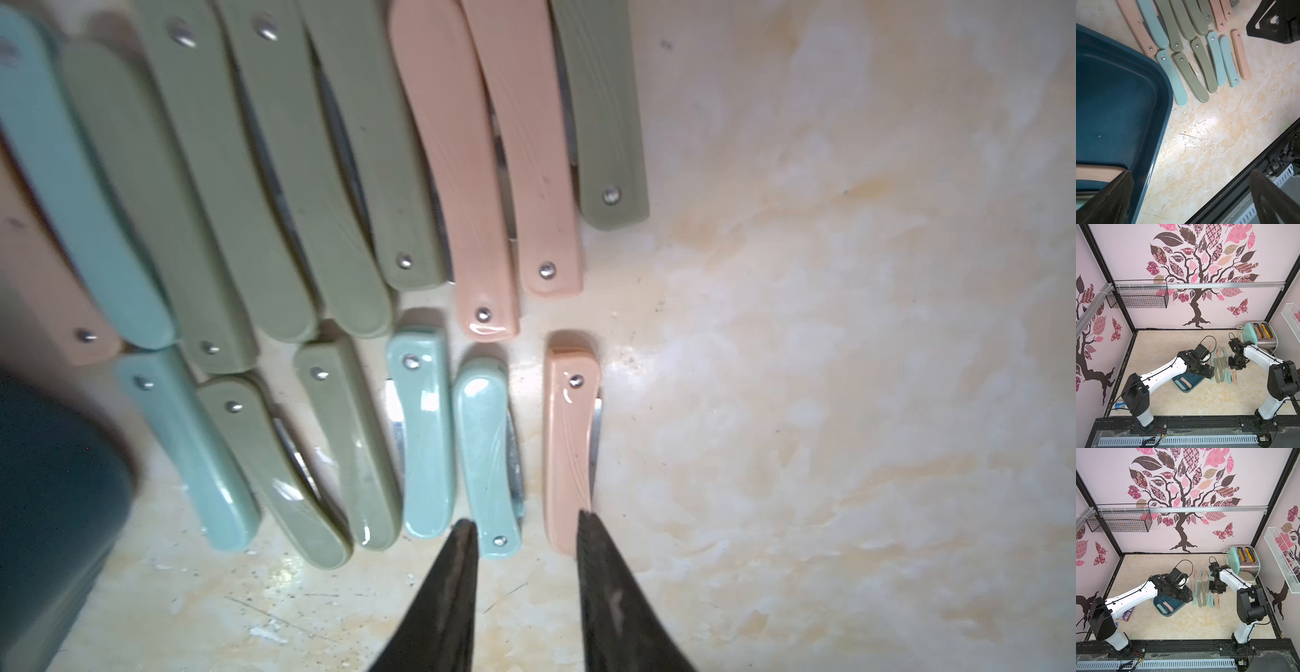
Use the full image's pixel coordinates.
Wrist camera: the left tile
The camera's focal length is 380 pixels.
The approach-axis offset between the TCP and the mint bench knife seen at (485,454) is 6.0 centimeters.
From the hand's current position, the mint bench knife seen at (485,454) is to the left.
